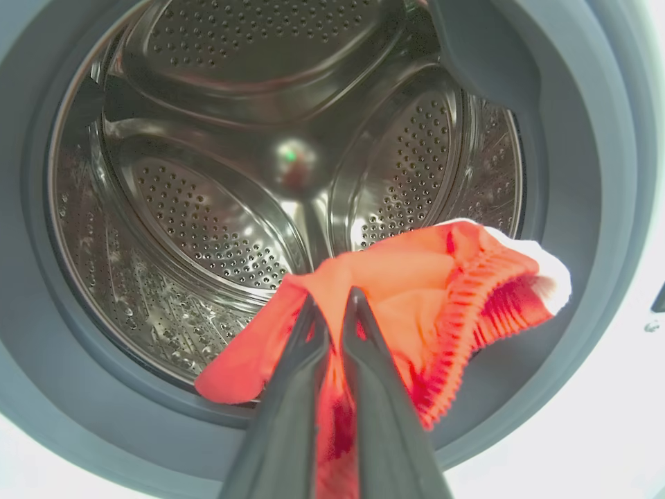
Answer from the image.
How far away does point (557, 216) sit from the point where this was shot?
5.9in.
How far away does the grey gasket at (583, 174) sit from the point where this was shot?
5.0in.
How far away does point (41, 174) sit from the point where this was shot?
6.0in.
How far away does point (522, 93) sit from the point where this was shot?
4.7in.
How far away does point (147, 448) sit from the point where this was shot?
8.6in.
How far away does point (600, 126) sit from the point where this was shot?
4.3in.
